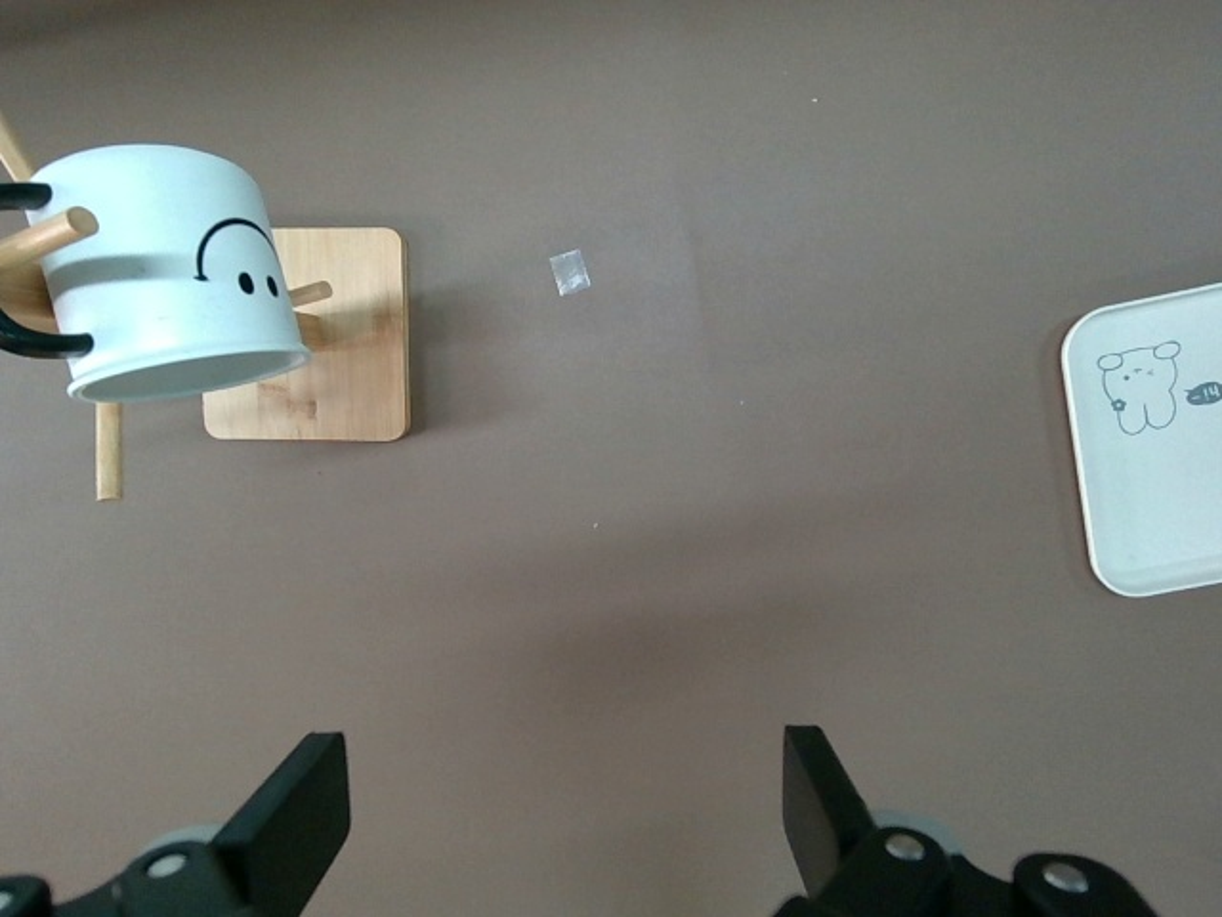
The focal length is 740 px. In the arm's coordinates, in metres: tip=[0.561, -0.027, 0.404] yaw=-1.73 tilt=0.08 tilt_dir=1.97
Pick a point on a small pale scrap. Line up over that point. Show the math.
Small pale scrap: pixel (569, 276)
Going straight down, the gripper lands at: (638, 478)
Gap right in the image ≈ -0.050 m
Gap up in the image ≈ 0.154 m
Image right, in the arm's axes = (cos(yaw), sin(yaw)) = (cos(-1.73), sin(-1.73)) = (-0.159, -0.987)
Image up, in the arm's axes = (-sin(yaw), cos(yaw)) = (0.987, -0.159)
Move = gap right · image right + gap up · image up = -0.050 · (-0.159, -0.987) + 0.154 · (0.987, -0.159) = (0.160, 0.025) m
New position = tip + move = (0.561, -0.027) + (0.160, 0.025) = (0.721, -0.002) m
Distance to move = √(0.160² + 0.025²) = 0.162 m
Already lined up (within 0.02 m)? 0.162 ≥ 0.02, so no
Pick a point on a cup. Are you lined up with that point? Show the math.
Cup: pixel (168, 279)
Going straight down, the gripper lands at: (638, 478)
Gap right in the image ≈ -0.171 m
Gap up in the image ≈ 0.121 m
Image right, in the arm's axes = (cos(yaw), sin(yaw)) = (cos(-1.73), sin(-1.73)) = (-0.159, -0.987)
Image up, in the arm's axes = (-sin(yaw), cos(yaw)) = (0.987, -0.159)
Move = gap right · image right + gap up · image up = -0.171 · (-0.159, -0.987) + 0.121 · (0.987, -0.159) = (0.147, 0.150) m
New position = tip + move = (0.561, -0.027) + (0.147, 0.150) = (0.708, 0.123) m
Distance to move = √(0.147² + 0.150²) = 0.210 m
Lined up (within 0.02 m)? 0.210 ≥ 0.02, so no
